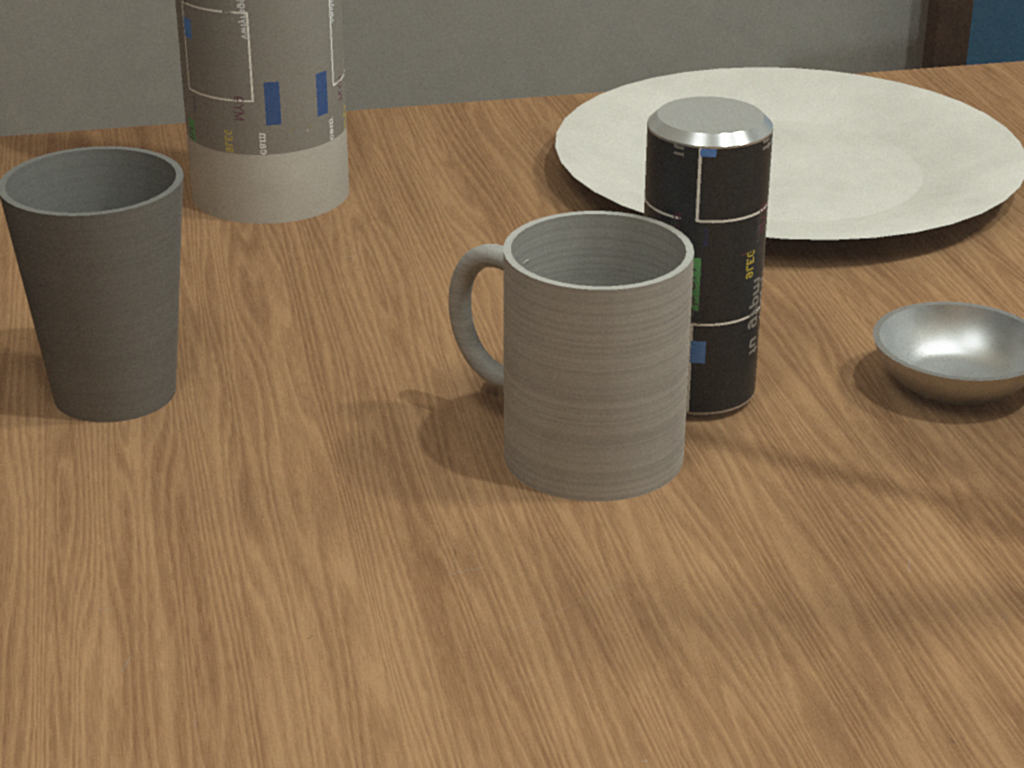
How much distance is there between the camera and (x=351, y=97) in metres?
3.37

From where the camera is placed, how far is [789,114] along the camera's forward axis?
1.17 m

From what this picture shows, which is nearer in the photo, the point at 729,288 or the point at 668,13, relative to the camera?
the point at 729,288

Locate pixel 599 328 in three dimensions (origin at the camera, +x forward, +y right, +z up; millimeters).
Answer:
(748, 34, 22)

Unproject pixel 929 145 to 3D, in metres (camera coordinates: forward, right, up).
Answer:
(1.117, 0.244, 0.140)

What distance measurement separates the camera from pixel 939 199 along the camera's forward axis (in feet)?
3.42

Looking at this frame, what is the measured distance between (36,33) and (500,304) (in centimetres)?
253.4

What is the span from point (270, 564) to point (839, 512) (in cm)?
23.1

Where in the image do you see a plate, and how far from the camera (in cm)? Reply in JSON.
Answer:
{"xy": [822, 149], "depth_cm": 112.2}

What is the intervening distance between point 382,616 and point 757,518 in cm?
16.3

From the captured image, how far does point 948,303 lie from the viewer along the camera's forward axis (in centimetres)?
89.4

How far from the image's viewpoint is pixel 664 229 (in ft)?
2.60

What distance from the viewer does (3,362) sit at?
89.4 centimetres

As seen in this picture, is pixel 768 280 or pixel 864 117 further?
pixel 864 117

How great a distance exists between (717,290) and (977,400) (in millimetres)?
130

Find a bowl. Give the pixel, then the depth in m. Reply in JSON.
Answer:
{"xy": [953, 351], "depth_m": 0.891}

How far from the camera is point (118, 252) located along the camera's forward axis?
2.618ft

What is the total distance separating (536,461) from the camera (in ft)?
2.58

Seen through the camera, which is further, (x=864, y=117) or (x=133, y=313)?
(x=864, y=117)
